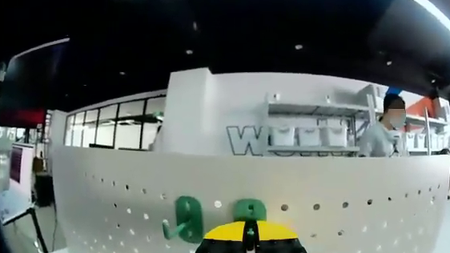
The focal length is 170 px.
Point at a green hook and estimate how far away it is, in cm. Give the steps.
Location: (249, 210)
Edges: (232, 210), (266, 209)
Apparent size = √((266 - 232)² + (210 - 209)²) = 34 px
True size ≈ 2.5 cm
Distance = focal length × true size / apparent size = 170 × 2.5 / 34 = 12.5 cm
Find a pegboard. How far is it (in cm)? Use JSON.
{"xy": [335, 208], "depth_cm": 11.6}
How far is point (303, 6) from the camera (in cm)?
137.2
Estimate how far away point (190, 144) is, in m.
2.490
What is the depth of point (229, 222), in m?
0.123
